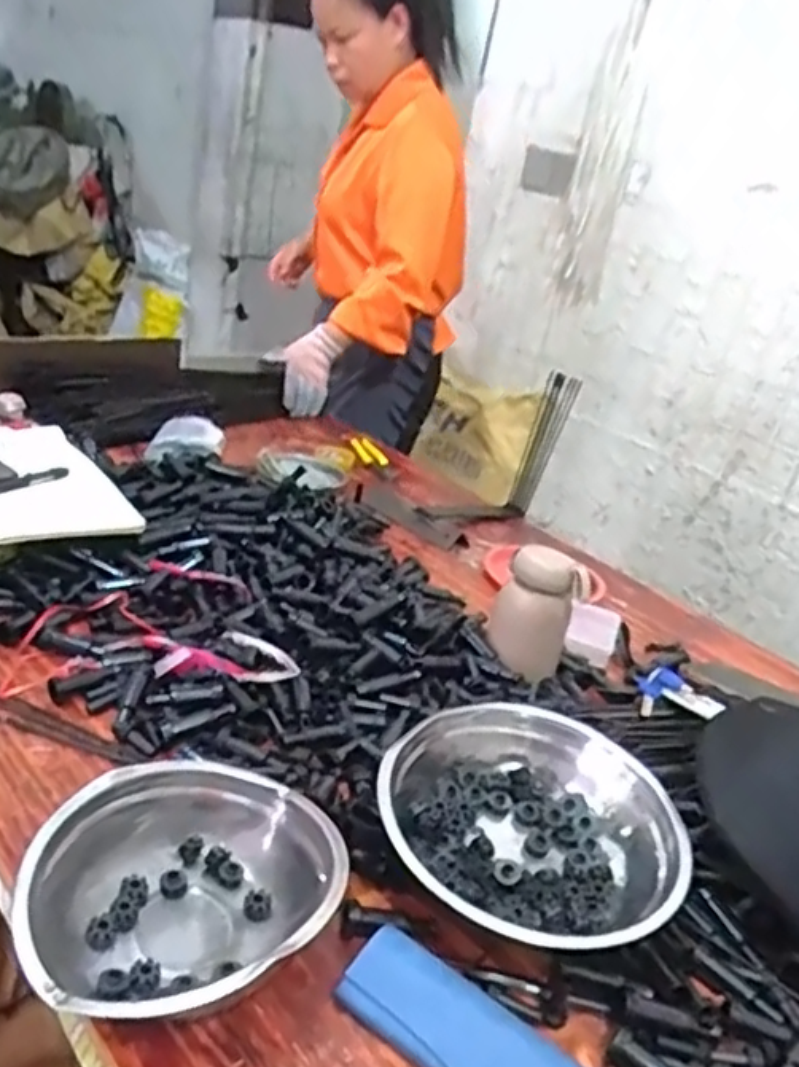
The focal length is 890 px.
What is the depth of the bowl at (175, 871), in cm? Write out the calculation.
Endpoints: (14, 888), (347, 888)
Physical size ≈ 21.6 cm
Apparent size = 347 − 14 = 333 px
Distance from the camera = focal length × physical size ÷ apparent size = 890 × 21.6 ÷ 333 = 57.7 cm
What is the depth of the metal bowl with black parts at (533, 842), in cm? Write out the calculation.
Endpoints: (381, 825), (684, 825)
Physical size ≈ 22.6 cm
Apparent size = 684 − 381 = 303 px
Distance from the camera = focal length × physical size ÷ apparent size = 890 × 22.6 ÷ 303 = 66.4 cm
